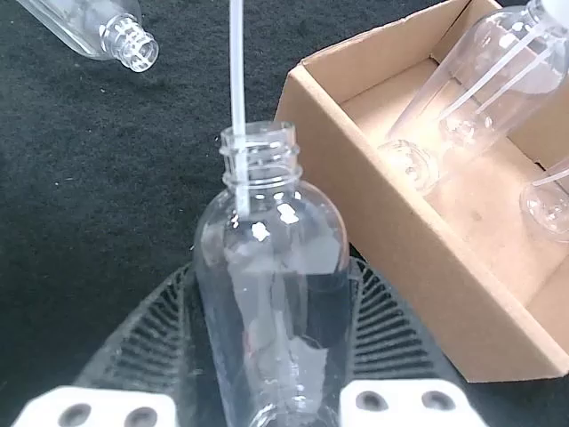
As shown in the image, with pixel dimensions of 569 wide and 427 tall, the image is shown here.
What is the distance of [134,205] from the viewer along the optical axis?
0.593ft

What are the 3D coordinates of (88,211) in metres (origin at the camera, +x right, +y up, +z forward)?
(-0.082, -0.001, 0.175)

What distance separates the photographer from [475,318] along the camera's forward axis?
0.518 ft

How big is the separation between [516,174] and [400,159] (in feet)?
0.28

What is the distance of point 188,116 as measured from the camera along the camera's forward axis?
0.677 ft

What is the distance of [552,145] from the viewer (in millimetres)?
240

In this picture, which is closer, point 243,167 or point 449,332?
point 243,167

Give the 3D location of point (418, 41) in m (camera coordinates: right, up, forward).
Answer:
(0.083, 0.100, 0.243)

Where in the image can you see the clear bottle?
[267,231]

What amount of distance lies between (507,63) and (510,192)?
113 mm

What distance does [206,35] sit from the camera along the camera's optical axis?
0.23 m

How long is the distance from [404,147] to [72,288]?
0.539 feet

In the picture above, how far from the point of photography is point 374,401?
9.4 cm

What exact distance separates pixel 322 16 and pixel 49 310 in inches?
8.93

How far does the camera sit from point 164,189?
0.19 metres

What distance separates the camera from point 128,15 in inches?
7.47

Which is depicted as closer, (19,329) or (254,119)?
(19,329)

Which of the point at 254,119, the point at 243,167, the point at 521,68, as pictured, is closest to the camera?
the point at 243,167
